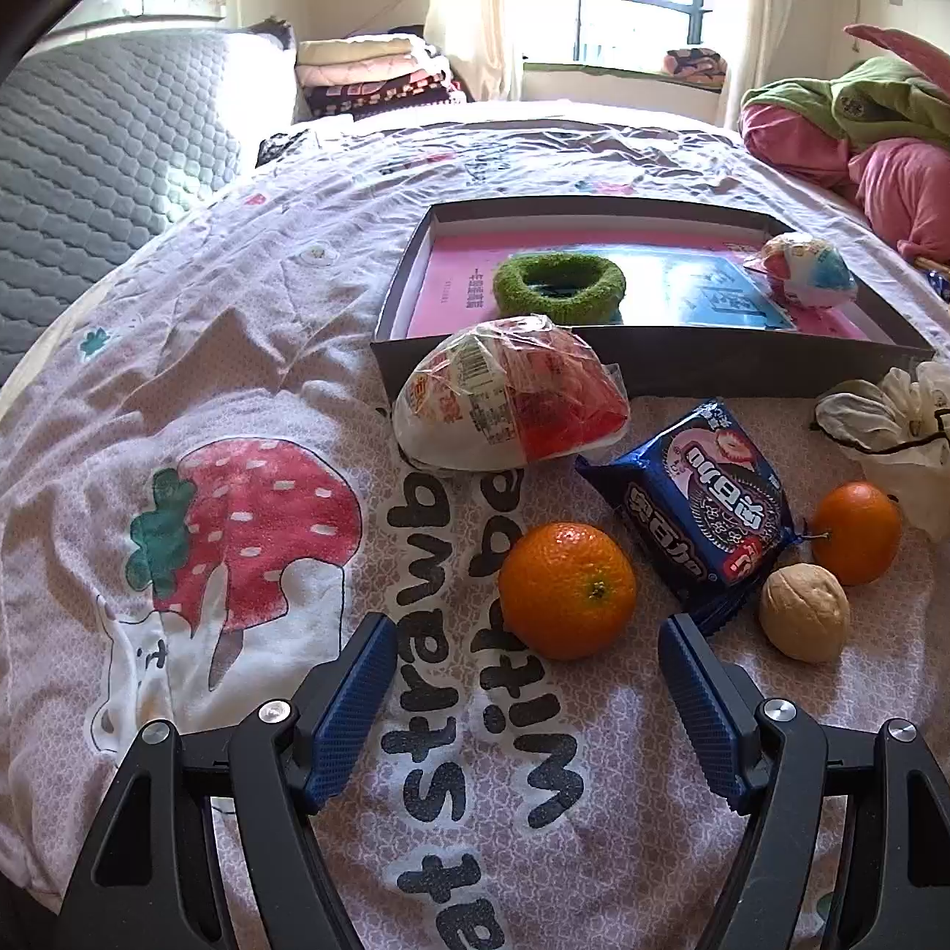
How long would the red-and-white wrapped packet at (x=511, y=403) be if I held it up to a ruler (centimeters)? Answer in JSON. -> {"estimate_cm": 7.2}
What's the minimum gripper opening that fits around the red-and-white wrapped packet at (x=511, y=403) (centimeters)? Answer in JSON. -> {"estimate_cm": 4.6}
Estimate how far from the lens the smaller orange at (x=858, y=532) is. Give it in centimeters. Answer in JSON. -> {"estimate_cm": 13.0}
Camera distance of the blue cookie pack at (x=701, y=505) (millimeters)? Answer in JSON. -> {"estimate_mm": 132}
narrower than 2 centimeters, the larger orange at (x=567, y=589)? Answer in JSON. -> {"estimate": false}
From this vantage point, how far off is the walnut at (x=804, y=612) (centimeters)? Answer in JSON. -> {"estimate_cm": 11.2}
